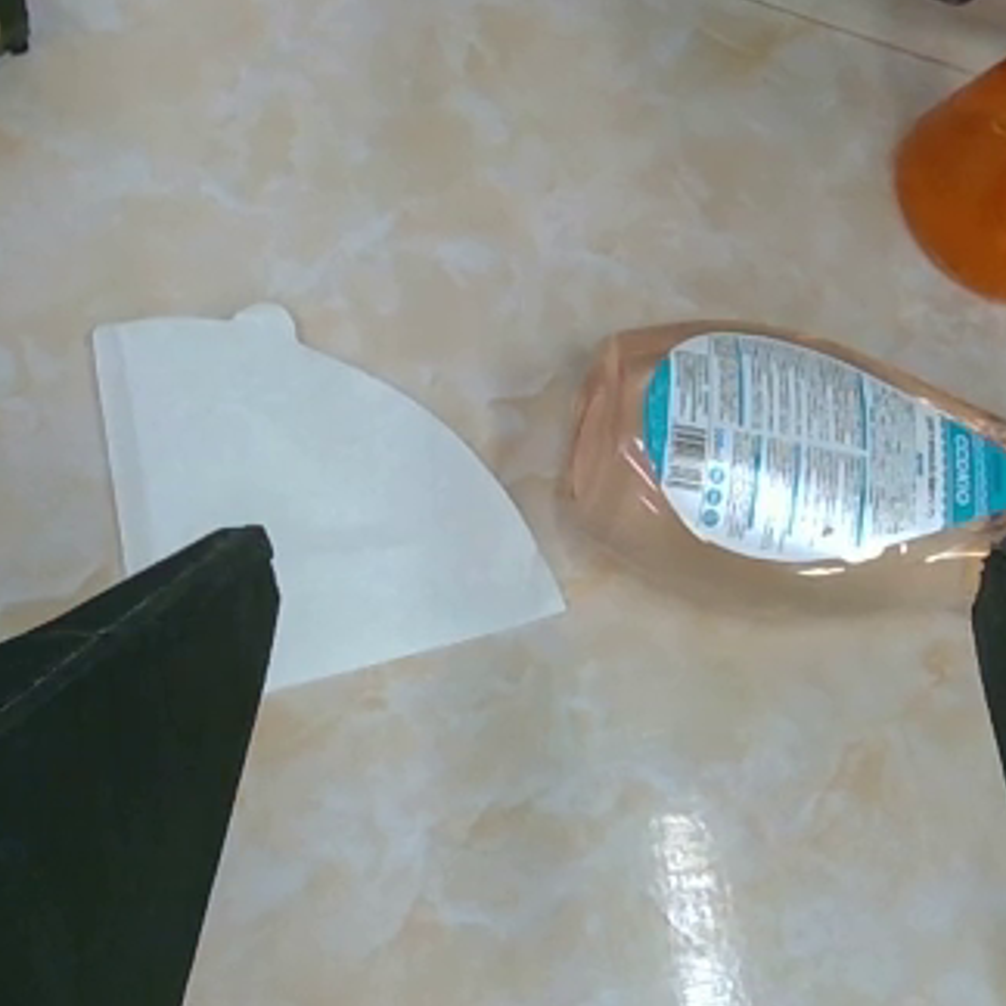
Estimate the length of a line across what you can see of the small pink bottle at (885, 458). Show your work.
Physical size ≈ 7.5 cm
Edges: (855, 607), (903, 370)
Size in pixels = √((903 − 855)² + (607 − 370)²) = 242 px
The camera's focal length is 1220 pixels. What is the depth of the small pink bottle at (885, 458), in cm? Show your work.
Depth = focal length × physical size ÷ size in pixels = 1220 × 7.5 ÷ 242 = 37.8 cm
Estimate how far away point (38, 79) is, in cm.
37.8
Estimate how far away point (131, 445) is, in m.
0.343
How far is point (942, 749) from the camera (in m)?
0.386
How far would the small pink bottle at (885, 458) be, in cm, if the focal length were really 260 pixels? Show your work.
Depth = focal length × physical size ÷ size in pixels = 260 × 7.5 ÷ 242 = 8.1 cm
